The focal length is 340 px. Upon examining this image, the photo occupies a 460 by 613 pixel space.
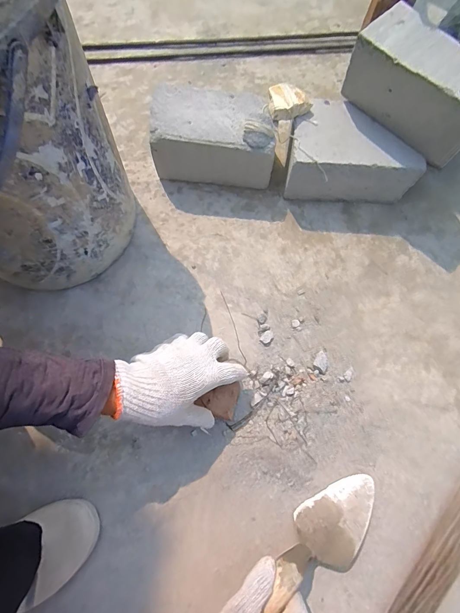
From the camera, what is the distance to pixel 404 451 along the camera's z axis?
48.6 cm

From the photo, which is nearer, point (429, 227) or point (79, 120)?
point (79, 120)

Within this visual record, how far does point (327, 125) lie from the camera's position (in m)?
0.519

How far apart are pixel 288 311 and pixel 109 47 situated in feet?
2.169

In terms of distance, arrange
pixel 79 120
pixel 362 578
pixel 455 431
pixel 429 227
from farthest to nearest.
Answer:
1. pixel 429 227
2. pixel 455 431
3. pixel 362 578
4. pixel 79 120

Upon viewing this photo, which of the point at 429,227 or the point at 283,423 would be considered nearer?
the point at 283,423

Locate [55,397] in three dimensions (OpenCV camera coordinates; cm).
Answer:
(-15.8, 8.2, 30.6)

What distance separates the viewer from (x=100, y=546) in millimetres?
442

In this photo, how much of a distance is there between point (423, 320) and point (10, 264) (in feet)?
1.995

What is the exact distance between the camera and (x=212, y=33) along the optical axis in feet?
2.318

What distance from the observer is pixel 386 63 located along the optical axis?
44.1 cm

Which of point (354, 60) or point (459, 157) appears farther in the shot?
point (459, 157)

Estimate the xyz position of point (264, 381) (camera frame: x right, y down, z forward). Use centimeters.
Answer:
(5.2, 11.0, 49.8)

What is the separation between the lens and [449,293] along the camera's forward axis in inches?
21.74

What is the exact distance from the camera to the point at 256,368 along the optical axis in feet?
1.677

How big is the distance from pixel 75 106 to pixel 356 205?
0.461 m

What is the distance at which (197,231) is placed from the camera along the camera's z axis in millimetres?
580

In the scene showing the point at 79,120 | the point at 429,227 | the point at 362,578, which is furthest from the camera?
the point at 429,227

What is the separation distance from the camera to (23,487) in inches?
17.93

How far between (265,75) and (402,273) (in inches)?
19.07

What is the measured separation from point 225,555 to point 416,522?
0.261 meters

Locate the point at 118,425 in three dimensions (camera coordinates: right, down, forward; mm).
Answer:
(-162, 172, 487)

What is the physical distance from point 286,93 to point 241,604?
0.642m
